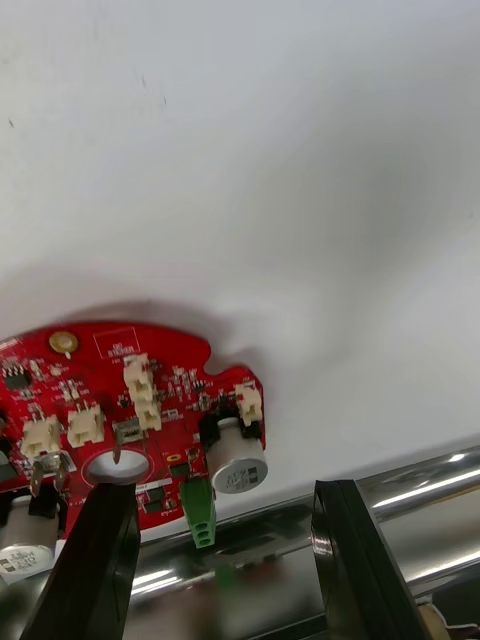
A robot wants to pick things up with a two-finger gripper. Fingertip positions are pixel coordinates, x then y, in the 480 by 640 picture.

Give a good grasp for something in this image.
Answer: [[159, 437], [294, 416]]

